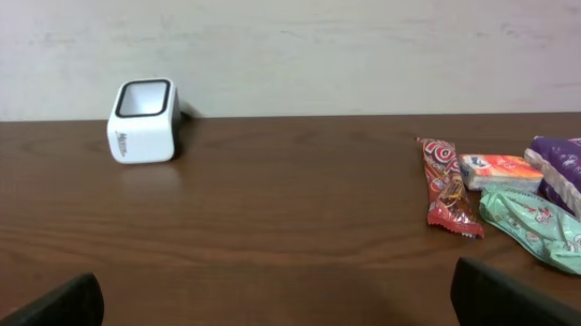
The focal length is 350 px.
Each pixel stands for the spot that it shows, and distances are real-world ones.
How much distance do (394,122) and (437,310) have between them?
36.1cm

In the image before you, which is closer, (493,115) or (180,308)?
(180,308)

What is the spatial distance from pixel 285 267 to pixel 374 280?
7.8cm

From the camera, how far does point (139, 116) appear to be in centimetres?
46.0

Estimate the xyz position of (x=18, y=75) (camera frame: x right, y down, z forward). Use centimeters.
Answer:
(-48.0, -15.5, 58.2)

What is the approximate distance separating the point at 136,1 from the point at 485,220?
1.821 feet

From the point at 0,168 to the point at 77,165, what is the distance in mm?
115

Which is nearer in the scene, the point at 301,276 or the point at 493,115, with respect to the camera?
the point at 301,276

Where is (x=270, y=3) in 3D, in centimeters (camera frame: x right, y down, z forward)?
(-3.2, -24.0, 52.6)

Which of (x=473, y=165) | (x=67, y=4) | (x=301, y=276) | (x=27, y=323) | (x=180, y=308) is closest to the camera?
(x=27, y=323)

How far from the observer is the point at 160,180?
443 mm

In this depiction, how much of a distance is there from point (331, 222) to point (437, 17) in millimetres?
369

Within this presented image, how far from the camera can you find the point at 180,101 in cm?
60.2

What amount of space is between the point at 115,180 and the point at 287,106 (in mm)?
303

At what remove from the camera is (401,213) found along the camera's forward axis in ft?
1.252

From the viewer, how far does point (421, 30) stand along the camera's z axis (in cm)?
54.5

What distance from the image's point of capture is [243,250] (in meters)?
0.335

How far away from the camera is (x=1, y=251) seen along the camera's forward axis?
1.085 ft

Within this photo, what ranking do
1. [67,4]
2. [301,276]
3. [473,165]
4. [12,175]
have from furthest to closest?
[67,4] > [12,175] > [473,165] > [301,276]

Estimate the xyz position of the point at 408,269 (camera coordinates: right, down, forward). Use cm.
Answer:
(10.4, 9.5, 31.4)

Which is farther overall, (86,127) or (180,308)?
(86,127)

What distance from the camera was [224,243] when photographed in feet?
1.122

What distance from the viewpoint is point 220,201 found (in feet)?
1.329
